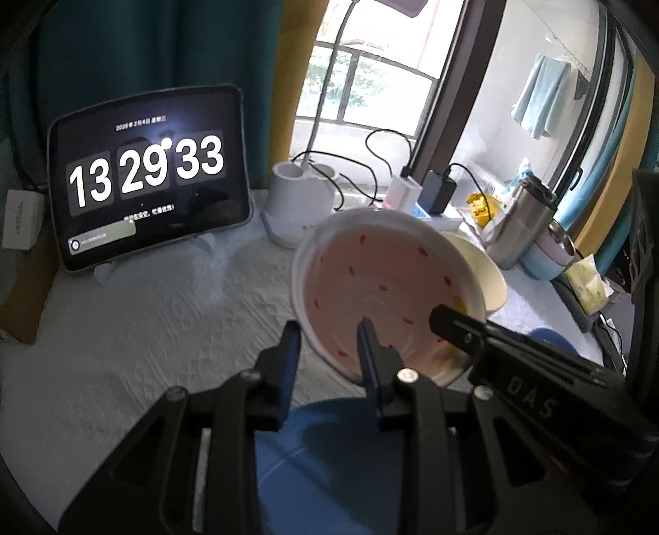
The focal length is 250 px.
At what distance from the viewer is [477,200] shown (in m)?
0.419

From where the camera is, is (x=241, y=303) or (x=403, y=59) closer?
(x=241, y=303)

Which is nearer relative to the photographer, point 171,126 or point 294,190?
point 171,126

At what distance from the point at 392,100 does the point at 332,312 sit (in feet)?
7.033

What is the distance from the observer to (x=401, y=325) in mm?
178

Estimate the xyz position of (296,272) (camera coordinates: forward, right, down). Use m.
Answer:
(0.126, -0.016, 0.004)

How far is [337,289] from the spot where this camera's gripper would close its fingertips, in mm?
49

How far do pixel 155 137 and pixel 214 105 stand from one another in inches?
2.99

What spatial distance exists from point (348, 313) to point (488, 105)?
2.514 meters

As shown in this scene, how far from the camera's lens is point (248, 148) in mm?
288

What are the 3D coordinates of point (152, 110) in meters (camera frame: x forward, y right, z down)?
(0.183, -0.187, -0.166)

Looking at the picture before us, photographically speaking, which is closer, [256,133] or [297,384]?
[297,384]

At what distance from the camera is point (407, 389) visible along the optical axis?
0.071 metres

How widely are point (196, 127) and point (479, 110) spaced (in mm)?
2418

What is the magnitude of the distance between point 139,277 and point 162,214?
7.2 centimetres

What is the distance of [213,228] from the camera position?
267 mm

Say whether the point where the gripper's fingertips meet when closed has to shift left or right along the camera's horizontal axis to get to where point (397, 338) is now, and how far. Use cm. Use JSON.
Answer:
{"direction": "right", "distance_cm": 5.0}

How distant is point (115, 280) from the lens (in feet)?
0.644

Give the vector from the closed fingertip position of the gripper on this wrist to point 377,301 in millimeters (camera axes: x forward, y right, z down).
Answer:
(54, 37, -8)

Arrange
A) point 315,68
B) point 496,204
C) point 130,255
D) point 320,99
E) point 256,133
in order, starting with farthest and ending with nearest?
point 315,68, point 496,204, point 256,133, point 320,99, point 130,255

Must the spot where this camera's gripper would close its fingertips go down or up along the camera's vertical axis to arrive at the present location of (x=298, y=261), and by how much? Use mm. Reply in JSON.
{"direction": "up", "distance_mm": 37}

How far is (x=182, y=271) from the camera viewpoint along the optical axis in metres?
0.231

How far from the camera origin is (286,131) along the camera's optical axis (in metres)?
0.301

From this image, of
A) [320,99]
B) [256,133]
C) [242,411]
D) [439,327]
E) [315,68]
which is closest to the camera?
[242,411]

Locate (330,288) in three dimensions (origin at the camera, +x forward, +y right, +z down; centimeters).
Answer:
(17.1, 0.2, 1.5)

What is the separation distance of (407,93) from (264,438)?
2294 millimetres

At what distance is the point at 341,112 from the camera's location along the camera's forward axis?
1687mm
